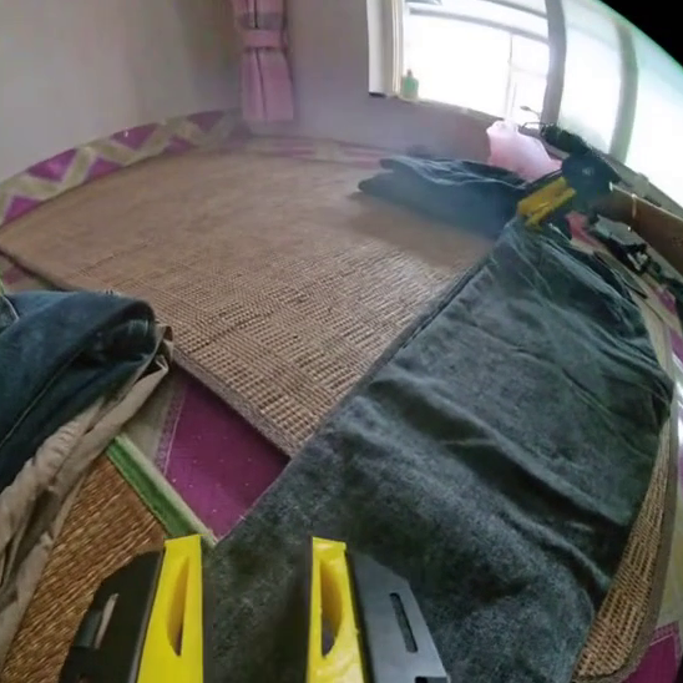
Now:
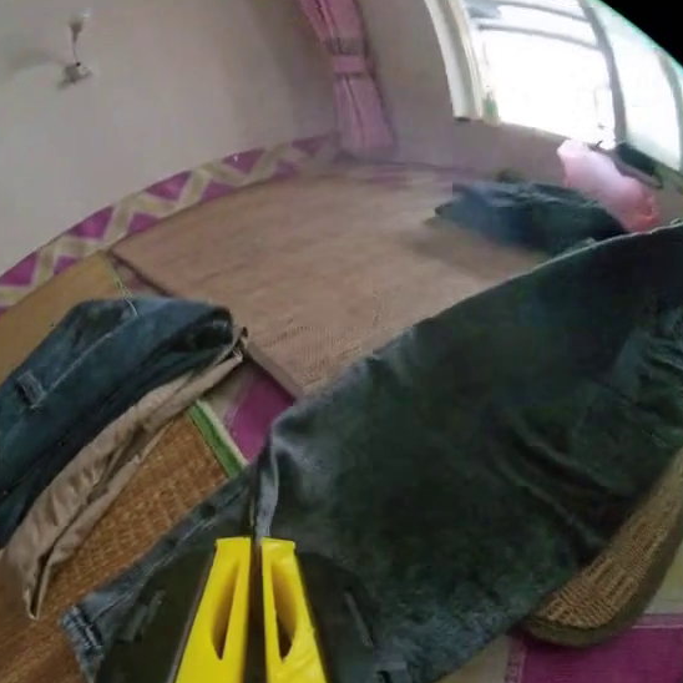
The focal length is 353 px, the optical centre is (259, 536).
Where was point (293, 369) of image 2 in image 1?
[241, 382]
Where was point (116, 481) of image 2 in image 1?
[25, 577]
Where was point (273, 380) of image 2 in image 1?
[216, 398]
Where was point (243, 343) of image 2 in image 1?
[168, 348]
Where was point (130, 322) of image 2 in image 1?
[9, 331]
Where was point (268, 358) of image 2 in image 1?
[204, 367]
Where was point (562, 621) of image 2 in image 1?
[591, 672]
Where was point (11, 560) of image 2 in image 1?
out of view
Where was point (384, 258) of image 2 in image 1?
[316, 237]
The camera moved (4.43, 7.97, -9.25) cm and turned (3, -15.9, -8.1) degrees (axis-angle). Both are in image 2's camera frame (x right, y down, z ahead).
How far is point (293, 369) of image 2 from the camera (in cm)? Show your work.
In image 1: (241, 382)
Lens distortion: too large to triangulate
Depth by eye ≈ 38.7 cm
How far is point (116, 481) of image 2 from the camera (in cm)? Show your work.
In image 1: (25, 577)
Lens distortion: too large to triangulate
Depth by eye ≈ 34.7 cm
